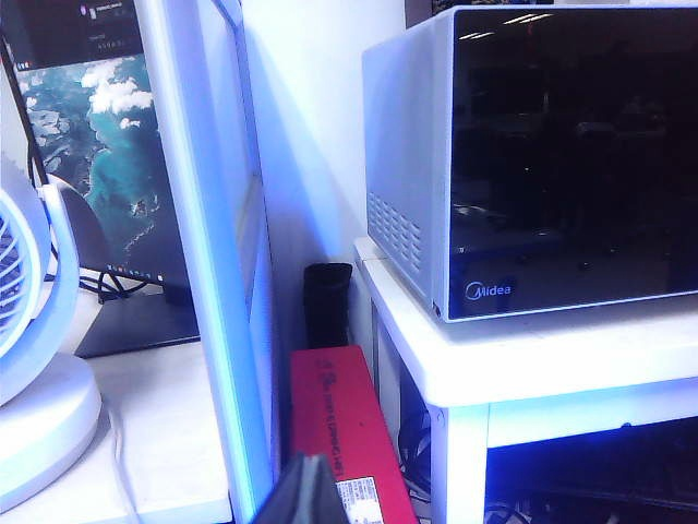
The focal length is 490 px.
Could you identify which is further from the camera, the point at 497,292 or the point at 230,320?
the point at 497,292

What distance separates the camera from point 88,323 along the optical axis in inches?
27.26

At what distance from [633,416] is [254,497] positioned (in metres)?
0.349

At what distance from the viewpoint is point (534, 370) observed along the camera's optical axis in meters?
0.426

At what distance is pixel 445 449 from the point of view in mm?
462

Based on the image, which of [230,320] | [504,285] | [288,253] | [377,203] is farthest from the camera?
[288,253]

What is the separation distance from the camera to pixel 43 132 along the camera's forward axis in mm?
601

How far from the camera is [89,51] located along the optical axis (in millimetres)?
572

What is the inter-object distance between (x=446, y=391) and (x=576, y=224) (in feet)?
0.588

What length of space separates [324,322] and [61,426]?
22.00 inches

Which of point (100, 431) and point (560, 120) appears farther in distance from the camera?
point (100, 431)

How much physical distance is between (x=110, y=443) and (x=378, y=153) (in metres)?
0.416

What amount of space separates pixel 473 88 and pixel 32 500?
462 millimetres

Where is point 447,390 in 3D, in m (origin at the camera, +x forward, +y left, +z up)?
(0.426, -0.076, -0.109)

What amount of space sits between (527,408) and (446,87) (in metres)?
0.288

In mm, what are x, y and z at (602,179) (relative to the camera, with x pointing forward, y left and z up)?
(411, -201, 69)

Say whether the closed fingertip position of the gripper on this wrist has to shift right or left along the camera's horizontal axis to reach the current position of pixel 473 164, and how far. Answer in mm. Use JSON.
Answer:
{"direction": "right", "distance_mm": 98}

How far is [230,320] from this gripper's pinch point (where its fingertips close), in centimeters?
25.9

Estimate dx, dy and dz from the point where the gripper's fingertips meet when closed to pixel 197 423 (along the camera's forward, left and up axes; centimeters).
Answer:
(38.0, 14.4, -11.5)

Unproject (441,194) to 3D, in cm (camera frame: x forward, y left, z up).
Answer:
(39.6, -6.6, 5.5)

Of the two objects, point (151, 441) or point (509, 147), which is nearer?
point (509, 147)

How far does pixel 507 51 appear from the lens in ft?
1.187

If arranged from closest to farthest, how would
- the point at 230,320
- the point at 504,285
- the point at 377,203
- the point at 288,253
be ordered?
the point at 230,320 → the point at 504,285 → the point at 377,203 → the point at 288,253

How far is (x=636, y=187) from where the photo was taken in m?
0.419

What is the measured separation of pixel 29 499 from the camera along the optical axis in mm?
386

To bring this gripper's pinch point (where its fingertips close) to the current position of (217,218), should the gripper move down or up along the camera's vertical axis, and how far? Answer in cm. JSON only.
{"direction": "up", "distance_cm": 6.7}

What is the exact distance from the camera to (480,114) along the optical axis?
0.372 metres
